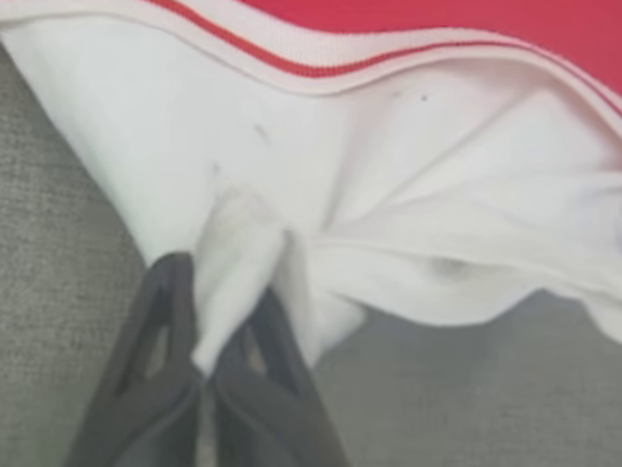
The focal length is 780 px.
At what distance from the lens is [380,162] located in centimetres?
16.9

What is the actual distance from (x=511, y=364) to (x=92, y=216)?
0.341 ft

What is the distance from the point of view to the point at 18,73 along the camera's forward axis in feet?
0.485

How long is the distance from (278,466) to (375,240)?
0.273 ft

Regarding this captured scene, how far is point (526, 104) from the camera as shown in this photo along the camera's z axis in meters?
0.191

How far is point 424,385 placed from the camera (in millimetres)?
177

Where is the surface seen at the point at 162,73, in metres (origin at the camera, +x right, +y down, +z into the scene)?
(-0.030, -0.032, 0.154)

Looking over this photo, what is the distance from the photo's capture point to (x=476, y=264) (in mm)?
154

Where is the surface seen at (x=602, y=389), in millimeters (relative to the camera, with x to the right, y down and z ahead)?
(72, 39, 200)

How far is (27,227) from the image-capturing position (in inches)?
5.60

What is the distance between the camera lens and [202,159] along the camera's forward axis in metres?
0.150

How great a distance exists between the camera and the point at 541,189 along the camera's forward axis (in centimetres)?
18.3

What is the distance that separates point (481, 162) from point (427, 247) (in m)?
0.035

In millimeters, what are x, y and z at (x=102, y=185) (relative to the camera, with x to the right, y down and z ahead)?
(-39, -9, 142)

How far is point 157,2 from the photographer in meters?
0.158
